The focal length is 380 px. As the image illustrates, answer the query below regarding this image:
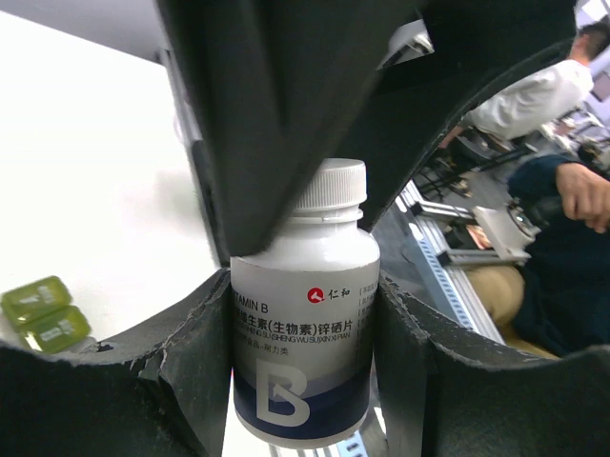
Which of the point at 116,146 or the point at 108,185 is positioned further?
the point at 116,146

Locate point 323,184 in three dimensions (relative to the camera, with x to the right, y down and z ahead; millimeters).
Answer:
(5, -14, 106)

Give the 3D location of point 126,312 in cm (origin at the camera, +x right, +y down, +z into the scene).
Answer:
(-16.4, 7.3, 33.9)

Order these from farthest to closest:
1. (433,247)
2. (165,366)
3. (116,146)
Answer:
(433,247) → (116,146) → (165,366)

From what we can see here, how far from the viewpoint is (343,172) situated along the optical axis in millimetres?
107

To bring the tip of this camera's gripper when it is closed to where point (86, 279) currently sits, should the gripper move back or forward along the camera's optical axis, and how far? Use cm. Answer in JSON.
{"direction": "forward", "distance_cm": 18.5}

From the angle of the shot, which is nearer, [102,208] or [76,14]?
[102,208]

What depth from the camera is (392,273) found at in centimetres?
63.9

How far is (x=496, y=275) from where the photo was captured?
0.861 meters

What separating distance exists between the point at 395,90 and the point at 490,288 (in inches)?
30.81

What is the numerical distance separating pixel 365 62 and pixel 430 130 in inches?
3.02

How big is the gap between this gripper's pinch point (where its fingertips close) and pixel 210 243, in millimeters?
313

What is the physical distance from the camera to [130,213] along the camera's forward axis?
39.9 centimetres

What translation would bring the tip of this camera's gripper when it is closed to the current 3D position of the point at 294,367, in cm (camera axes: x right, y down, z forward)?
(-0.4, 2.2, -3.8)

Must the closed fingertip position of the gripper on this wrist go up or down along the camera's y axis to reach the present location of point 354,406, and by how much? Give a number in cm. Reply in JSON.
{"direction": "down", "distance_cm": 3.9}

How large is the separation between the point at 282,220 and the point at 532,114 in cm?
269.4

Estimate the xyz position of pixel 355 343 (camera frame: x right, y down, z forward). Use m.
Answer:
(0.016, 0.034, 0.116)

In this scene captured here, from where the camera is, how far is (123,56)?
537mm

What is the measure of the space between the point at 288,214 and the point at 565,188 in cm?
87.4

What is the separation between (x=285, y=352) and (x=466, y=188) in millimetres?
3486

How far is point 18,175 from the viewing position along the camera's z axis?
351 mm

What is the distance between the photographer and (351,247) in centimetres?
11.1

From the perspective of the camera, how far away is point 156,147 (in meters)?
0.476

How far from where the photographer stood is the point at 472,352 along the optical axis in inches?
2.72

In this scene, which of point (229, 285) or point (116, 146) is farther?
point (116, 146)

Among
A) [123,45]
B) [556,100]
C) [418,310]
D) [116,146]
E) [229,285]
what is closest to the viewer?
[418,310]

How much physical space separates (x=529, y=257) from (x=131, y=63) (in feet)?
3.252
